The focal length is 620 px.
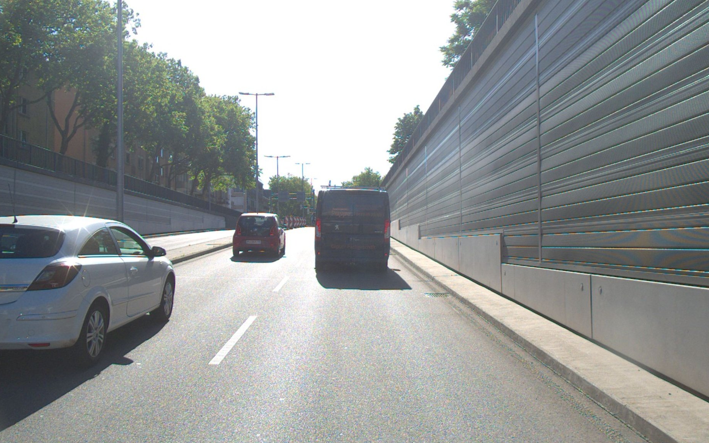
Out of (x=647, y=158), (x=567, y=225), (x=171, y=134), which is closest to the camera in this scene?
(x=647, y=158)

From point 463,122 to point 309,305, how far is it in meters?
6.39

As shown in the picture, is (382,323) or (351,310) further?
(351,310)

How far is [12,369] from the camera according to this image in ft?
19.0

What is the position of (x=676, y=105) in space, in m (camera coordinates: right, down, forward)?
(2.79, -0.95, 5.33)

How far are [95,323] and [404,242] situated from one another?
2255 centimetres

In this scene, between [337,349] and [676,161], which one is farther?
[337,349]

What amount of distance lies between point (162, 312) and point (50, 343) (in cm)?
318

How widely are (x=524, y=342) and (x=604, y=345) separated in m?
1.06

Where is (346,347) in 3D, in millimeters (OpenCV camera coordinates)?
(-98, 1410, 7307)

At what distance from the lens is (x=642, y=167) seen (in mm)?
5970

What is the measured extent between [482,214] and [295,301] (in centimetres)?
432

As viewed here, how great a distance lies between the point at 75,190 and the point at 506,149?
27666 millimetres

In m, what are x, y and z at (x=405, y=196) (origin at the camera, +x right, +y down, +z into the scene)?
(2.33, -1.10, 28.13)

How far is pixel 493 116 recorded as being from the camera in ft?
38.7

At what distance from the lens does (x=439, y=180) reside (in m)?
18.4

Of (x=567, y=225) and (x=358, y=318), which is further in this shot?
(x=358, y=318)

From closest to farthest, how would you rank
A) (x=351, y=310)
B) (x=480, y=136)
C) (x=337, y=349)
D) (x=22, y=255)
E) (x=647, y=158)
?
1. (x=22, y=255)
2. (x=647, y=158)
3. (x=337, y=349)
4. (x=351, y=310)
5. (x=480, y=136)

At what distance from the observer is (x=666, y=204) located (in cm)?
549

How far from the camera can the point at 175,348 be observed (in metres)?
7.15

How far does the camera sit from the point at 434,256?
63.1ft

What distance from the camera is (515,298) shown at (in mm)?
10348

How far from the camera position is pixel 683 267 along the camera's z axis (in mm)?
5242
